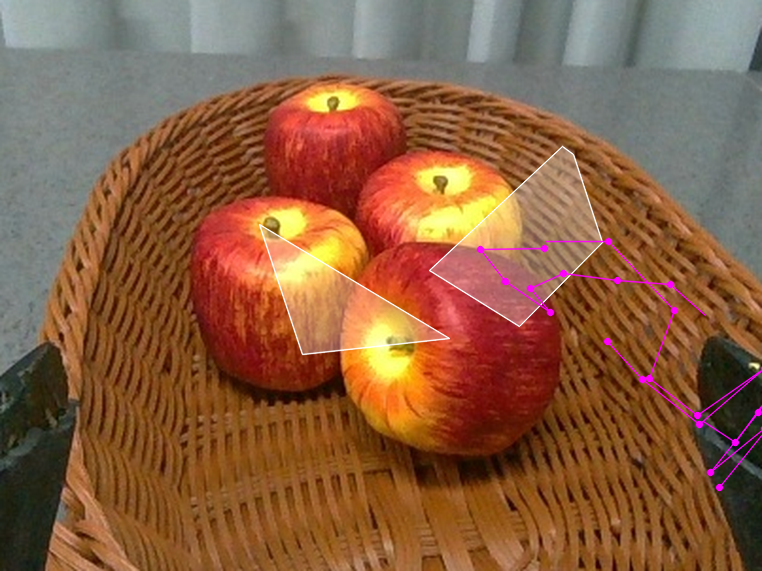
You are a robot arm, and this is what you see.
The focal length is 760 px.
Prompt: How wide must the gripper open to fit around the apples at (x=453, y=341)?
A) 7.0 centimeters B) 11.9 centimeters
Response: A

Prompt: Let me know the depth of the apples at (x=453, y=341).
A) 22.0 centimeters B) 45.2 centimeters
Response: A

